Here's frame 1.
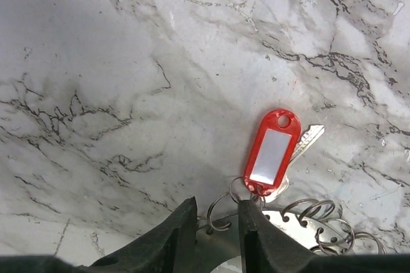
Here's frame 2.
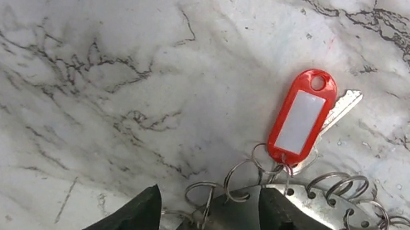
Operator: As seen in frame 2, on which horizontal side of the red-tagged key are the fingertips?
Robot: left
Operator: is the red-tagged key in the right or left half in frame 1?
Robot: right
